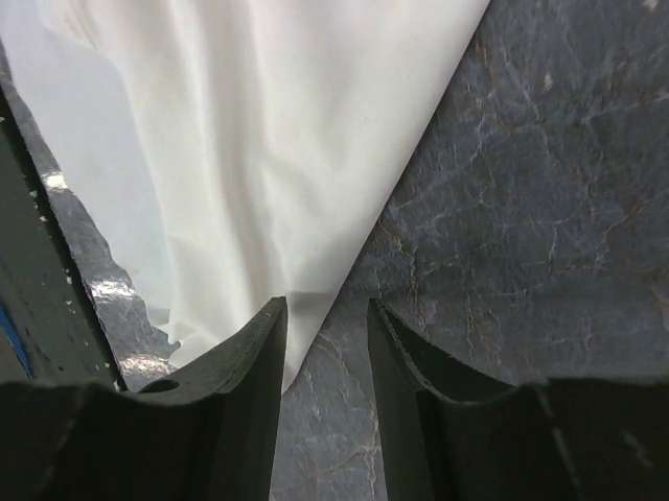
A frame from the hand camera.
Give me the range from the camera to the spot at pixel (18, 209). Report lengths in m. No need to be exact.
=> Approximately 0.19 m.
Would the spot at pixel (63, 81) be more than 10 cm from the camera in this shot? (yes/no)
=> Yes.
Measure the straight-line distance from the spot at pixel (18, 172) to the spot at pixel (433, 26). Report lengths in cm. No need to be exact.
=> Roughly 18 cm.
